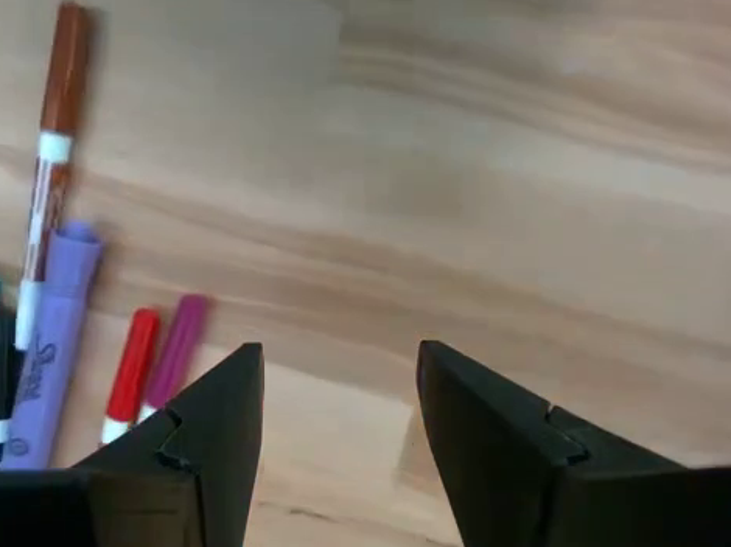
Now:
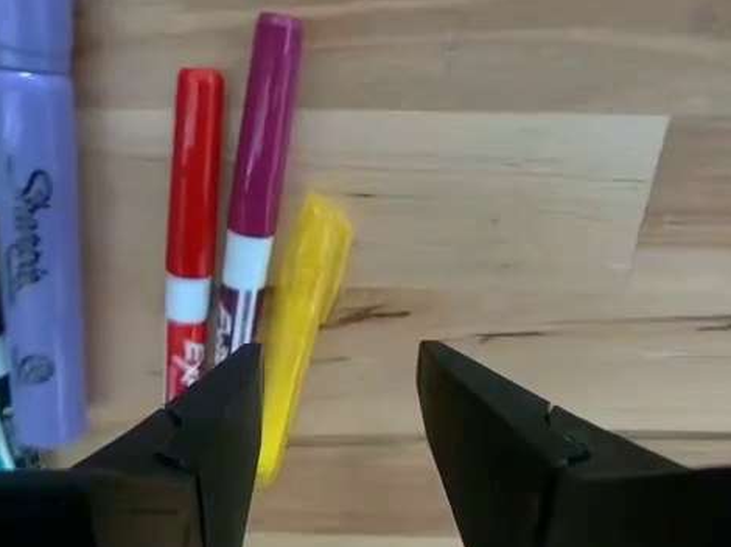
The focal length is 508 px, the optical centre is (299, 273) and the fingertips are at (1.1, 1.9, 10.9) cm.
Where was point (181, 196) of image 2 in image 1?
[123, 375]
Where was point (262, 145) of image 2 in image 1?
[171, 361]
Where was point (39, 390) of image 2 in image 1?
[17, 459]
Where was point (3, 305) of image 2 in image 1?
[15, 403]
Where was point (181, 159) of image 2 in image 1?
[127, 355]
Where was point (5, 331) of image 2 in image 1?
[11, 418]
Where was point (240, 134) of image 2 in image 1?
[162, 350]
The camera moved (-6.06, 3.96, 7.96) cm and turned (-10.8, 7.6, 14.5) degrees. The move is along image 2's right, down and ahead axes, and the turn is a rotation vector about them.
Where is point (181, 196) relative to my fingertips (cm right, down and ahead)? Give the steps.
Match in image 1: (123, 375)
Lens distortion: small
With the camera's turn undone = (123, 375) rotated by (10.8, -7.6, -14.5) degrees = (71, 332)
Parallax in y = 332 − 196 = 136 px
Pixels from centre = 332 − 273 = 59 px
Depth = (focal length × move down − pixels from centre × move ahead) / parallax = (508 × 3.96 − 59 × 7.96) / 136 = (2011.68 − 469.64) / 136 = 1542.04 / 136 = 11.3 cm
Right of the camera = (x − centre x) × depth / focal length = (181 − 299) × 11.3 / 508 = -2.6 cm
Down from the camera = (y − centre y) × depth / focal length = (196 − 273) × 11.3 / 508 = -1.7 cm
Offset = (right, down, depth) − fingertips = (-2.6, -1.7, 11.3) − (1.1, 1.9, 10.9) = (-3.7, -3.6, 0.4) cm
If I closed now, would that point be between the fingertips? no
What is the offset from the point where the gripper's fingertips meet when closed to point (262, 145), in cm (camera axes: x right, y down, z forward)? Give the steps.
Match in image 1: (171, 361)
Lens distortion: small
With the camera's turn undone = (171, 361) rotated by (10.8, -7.6, -14.5) degrees = (116, 305)
Parallax in y = 305 − 145 = 160 px
Pixels from centre = 305 − 273 = 32 px
Depth = (focal length × move down − pixels from centre × move ahead) / parallax = (508 × 3.96 − 32 × 7.96) / 160 = (2011.68 − 254.72) / 160 = 1756.96 / 160 = 11.0 cm
Right of the camera = (x − centre x) × depth / focal length = (262 − 299) × 11.0 / 508 = -0.8 cm
Down from the camera = (y − centre y) × depth / focal length = (145 − 273) × 11.0 / 508 = -2.8 cm
Offset = (right, down, depth) − fingertips = (-0.8, -2.8, 11.0) − (1.1, 1.9, 10.9) = (-1.9, -4.7, 0.1) cm
If I closed now, would that point be between the fingertips? no
